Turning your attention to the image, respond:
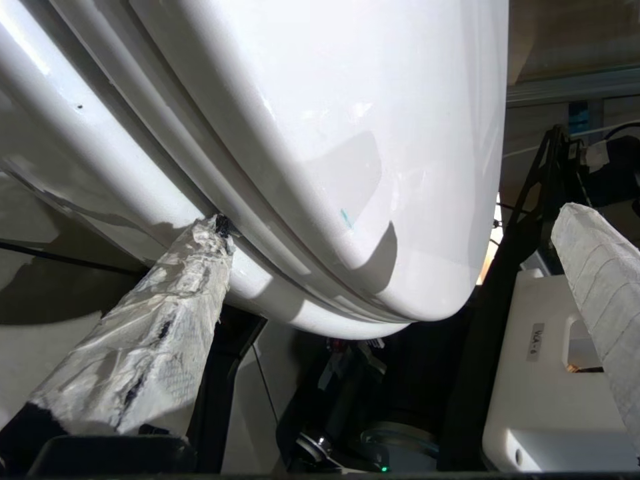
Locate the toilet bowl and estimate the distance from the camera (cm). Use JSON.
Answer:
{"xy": [273, 300], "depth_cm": 15.9}

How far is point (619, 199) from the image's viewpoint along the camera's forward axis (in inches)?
21.92

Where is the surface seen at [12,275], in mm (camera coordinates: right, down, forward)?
(-320, 37, 477)

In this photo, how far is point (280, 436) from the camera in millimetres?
432

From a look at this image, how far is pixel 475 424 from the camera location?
0.330 metres

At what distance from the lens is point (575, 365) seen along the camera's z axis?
0.337 meters

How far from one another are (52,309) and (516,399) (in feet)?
1.601

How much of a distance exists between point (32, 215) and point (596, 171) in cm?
69.3

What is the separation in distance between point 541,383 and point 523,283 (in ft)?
0.401

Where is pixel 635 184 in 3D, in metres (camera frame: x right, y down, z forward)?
(0.417, -0.074, 0.543)

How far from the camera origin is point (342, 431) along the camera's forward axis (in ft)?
1.731

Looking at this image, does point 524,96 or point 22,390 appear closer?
point 22,390

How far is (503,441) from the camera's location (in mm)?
310

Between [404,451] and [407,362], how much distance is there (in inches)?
3.33

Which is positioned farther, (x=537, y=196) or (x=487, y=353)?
(x=537, y=196)

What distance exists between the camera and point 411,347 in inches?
17.89

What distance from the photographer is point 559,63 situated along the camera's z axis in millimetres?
1224

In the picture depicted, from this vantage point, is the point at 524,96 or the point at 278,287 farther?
the point at 524,96
